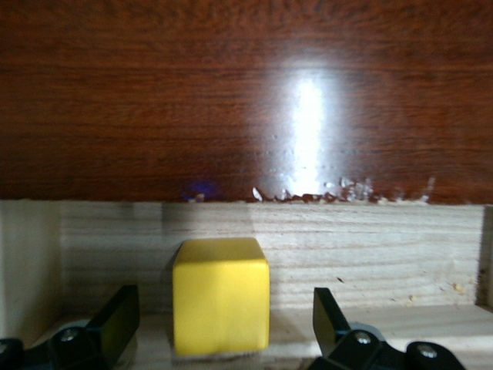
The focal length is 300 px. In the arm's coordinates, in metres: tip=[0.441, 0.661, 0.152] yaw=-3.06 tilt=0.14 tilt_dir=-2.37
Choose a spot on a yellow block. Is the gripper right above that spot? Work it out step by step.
Yellow block: at (219, 274)
Spot straight below the gripper: (228, 294)
Error right in the picture ≈ -0.005 m
Error up in the picture ≈ 0.014 m
Picture right, in the arm's axes = (cos(yaw), sin(yaw)) = (cos(-3.06), sin(-3.06)) = (-0.997, -0.082)
Picture up, in the arm's axes = (-sin(yaw), cos(yaw)) = (0.082, -0.997)
Move = error right · picture right + error up · picture up = -0.005 · (-0.997, -0.082) + 0.014 · (0.082, -0.997) = (0.006, -0.014) m
Goal = tip + move = (0.441, 0.661) + (0.006, -0.014) = (0.447, 0.647) m
Distance to move = √(0.006² + (-0.014)²) = 0.015 m
Lined up (within 0.02 m)? 0.015 < 0.02, so yes
